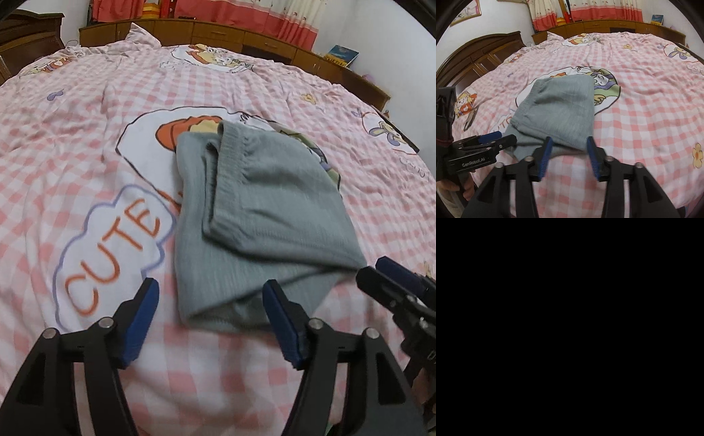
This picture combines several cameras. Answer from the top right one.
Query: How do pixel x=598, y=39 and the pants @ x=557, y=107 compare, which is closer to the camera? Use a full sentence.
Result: For pixel x=598, y=39 versus the pants @ x=557, y=107, closer to the camera is the pants @ x=557, y=107.
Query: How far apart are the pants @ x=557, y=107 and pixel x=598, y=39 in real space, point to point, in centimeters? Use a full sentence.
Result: In the real scene, the pants @ x=557, y=107 and pixel x=598, y=39 are separated by 62.6 centimeters, point to point.
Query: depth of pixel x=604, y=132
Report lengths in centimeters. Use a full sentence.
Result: The estimated depth of pixel x=604, y=132 from the camera is 16.8 centimeters.
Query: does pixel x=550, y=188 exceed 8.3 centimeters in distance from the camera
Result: Yes.
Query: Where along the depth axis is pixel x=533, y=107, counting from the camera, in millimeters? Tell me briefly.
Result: The range from the camera to pixel x=533, y=107 is 203 millimeters.
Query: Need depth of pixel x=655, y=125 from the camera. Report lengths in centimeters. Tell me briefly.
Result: From the lens, pixel x=655, y=125 is about 14.4 centimeters away.
